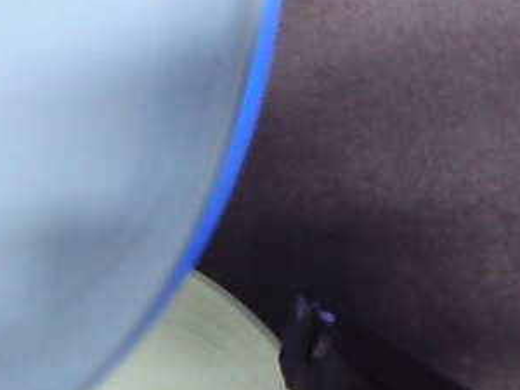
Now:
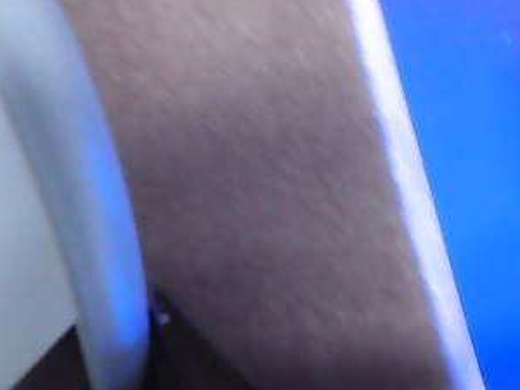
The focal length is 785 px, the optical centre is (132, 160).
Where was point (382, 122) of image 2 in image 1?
out of view
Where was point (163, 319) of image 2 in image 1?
on the gripper
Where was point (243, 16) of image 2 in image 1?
out of view
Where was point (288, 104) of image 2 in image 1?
out of view
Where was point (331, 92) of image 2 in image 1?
out of view
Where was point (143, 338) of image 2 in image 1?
on the gripper
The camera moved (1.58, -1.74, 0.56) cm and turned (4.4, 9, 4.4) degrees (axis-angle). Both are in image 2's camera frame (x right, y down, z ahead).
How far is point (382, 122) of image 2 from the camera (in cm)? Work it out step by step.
In image 1: out of view, so can't triangulate
Estimated depth ≈ 22.3 cm
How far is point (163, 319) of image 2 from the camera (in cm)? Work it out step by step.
In image 1: it moves with the camera, so can't triangulate
Estimated depth ≈ 11.8 cm
